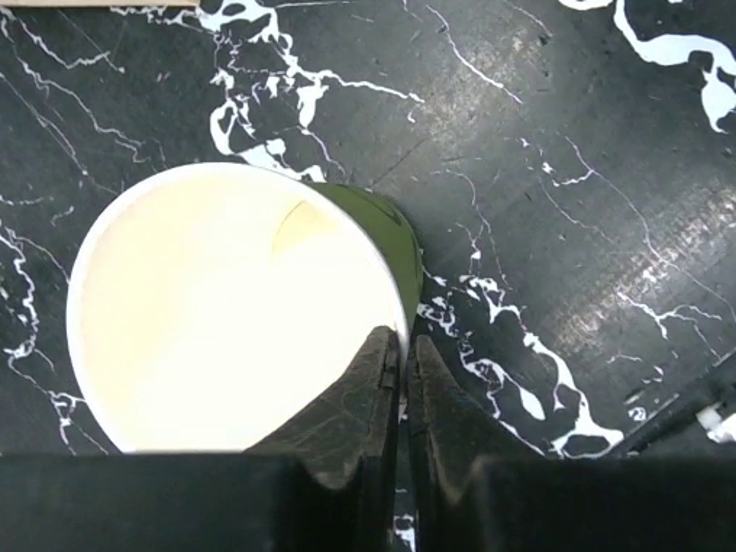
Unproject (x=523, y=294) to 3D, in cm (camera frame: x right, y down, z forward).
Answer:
(6.4, 0.8, 25.2)

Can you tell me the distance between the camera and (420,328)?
10.31 inches

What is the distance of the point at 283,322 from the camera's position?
0.185 meters

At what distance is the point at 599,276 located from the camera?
24.5cm

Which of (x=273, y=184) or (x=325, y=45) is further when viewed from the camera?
(x=325, y=45)

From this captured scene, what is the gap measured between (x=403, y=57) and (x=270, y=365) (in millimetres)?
140

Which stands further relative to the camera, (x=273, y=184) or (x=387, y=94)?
(x=387, y=94)

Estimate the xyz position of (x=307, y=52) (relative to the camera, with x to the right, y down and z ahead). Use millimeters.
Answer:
(-24, -92, 260)

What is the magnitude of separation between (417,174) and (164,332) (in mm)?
123

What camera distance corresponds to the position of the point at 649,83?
0.234m

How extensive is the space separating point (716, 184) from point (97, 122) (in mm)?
259

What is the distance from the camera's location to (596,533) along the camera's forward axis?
30 millimetres

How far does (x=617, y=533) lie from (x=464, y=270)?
0.228m

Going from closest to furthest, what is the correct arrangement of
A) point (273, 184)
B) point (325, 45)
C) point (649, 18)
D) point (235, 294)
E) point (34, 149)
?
point (273, 184) < point (235, 294) < point (649, 18) < point (325, 45) < point (34, 149)

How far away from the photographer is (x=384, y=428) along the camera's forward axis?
0.092 metres

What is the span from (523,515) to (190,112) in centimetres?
26.8

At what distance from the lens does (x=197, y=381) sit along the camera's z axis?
0.591ft

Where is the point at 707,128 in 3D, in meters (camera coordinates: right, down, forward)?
(0.131, -0.057, 0.231)

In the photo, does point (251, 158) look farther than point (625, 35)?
Yes

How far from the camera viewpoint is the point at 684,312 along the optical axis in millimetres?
240

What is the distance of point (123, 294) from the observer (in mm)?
165

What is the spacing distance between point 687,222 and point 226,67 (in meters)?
0.198

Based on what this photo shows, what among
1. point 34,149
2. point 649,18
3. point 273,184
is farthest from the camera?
point 34,149
